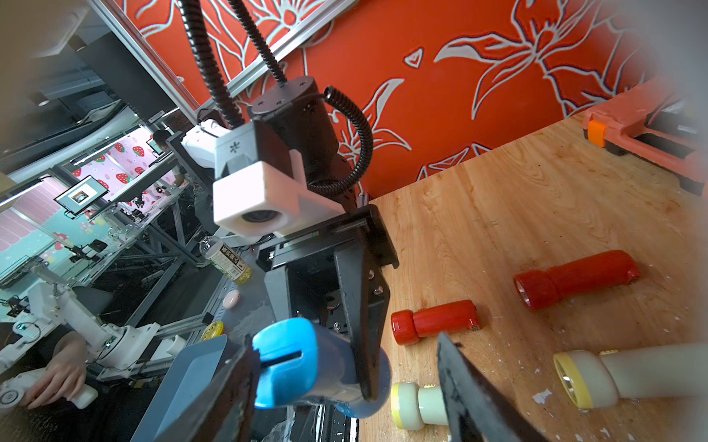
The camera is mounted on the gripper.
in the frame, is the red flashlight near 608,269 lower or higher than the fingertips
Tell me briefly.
In the frame, the red flashlight near 608,269 appears higher than the fingertips.
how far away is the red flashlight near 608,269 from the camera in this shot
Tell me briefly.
Close to 299 mm.
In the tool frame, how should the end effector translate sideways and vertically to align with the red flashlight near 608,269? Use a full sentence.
It's 315 mm right and 100 mm down in the gripper's frame.
